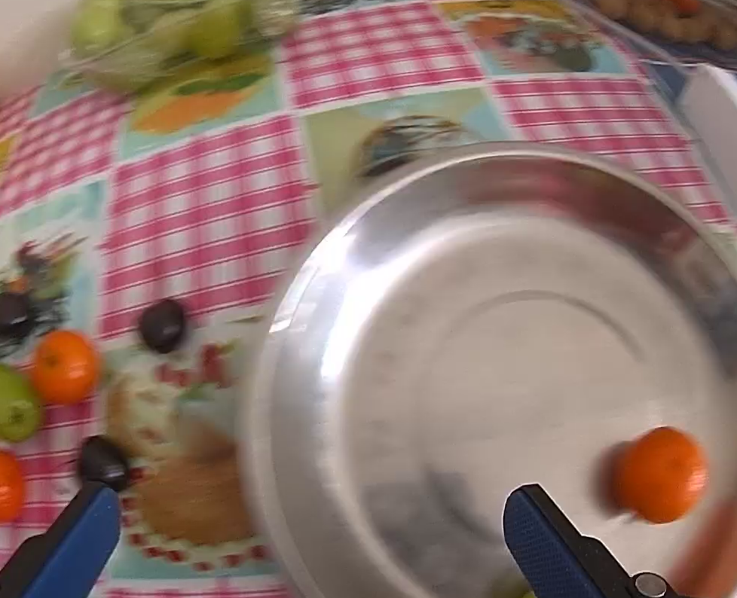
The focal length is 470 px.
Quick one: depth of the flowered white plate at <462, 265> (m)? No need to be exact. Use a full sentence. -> I don't see the flowered white plate anywhere in the frame.
